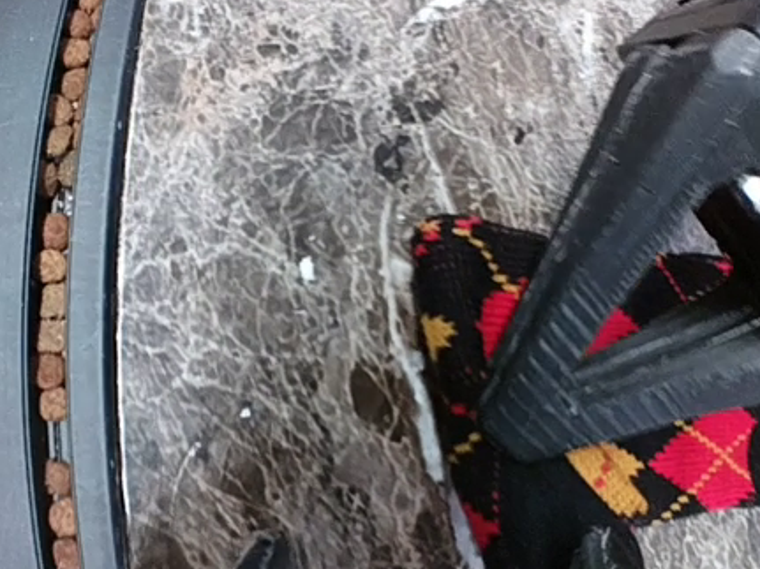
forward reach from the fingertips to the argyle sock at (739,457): 59 mm
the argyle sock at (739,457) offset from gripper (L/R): right 85 mm
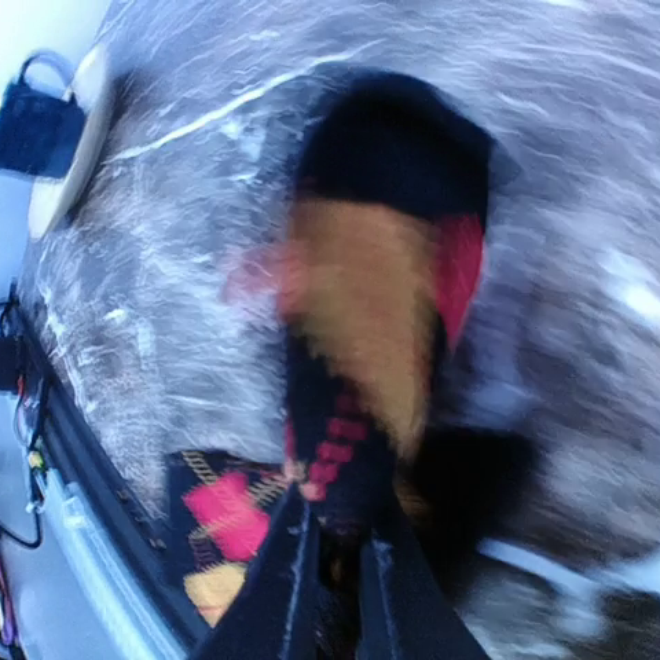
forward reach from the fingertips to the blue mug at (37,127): 323 mm
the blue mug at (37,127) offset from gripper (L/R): left 267 mm
